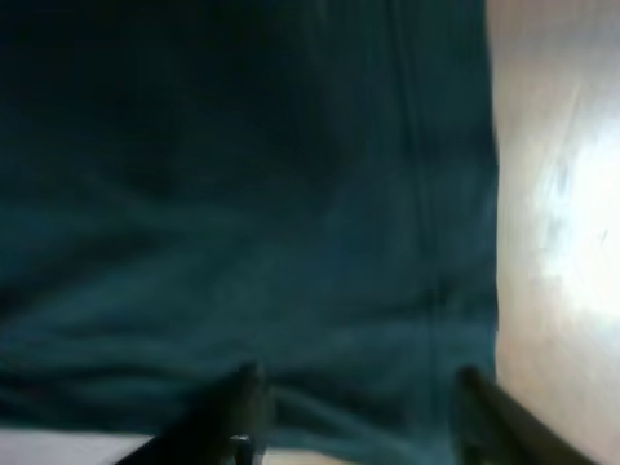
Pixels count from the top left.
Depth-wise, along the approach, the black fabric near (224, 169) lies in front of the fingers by 2.3 inches.
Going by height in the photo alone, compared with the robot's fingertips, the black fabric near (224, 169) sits higher.
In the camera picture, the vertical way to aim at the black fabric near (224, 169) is up.
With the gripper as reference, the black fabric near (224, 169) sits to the left.
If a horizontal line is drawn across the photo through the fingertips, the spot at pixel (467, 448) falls below it.
